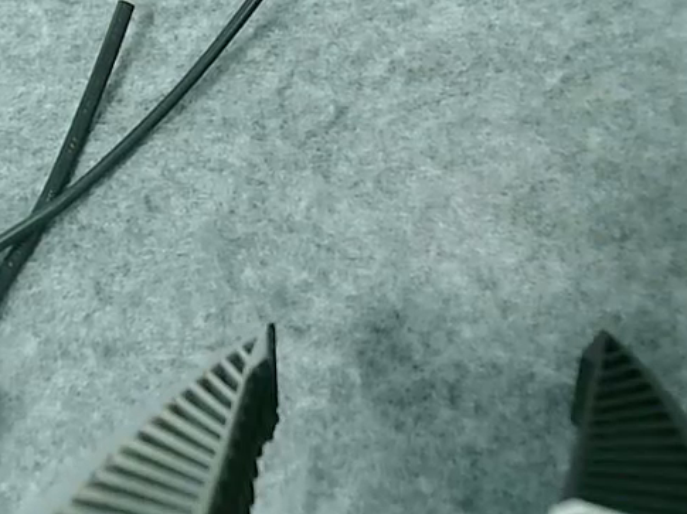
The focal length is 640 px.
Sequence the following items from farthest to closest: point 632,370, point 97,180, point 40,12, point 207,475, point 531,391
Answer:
point 40,12, point 97,180, point 531,391, point 632,370, point 207,475

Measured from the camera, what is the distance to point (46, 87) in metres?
0.182

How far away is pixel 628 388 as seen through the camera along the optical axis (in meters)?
0.102

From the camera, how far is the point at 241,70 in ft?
0.570

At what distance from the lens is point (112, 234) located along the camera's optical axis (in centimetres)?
16.6

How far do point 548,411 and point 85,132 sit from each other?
0.450ft

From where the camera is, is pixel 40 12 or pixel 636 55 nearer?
pixel 636 55

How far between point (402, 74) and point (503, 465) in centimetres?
9.8

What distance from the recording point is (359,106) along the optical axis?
0.544ft

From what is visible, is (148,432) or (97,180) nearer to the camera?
(148,432)

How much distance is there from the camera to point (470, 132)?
159 millimetres

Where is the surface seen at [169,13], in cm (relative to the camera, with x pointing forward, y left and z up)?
(18.3, 5.1, 7.1)

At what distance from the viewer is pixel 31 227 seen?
16.5 centimetres

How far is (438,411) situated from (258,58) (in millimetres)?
104

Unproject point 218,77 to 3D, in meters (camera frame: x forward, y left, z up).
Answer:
(0.174, 0.034, 0.050)

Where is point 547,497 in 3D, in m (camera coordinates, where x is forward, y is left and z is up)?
(0.136, -0.043, -0.050)

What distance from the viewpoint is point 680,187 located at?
5.85 inches

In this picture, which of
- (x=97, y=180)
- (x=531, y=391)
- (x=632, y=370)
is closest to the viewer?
(x=632, y=370)

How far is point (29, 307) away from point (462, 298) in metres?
0.109

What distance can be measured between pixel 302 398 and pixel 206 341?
0.090 ft

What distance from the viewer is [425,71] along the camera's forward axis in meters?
0.166
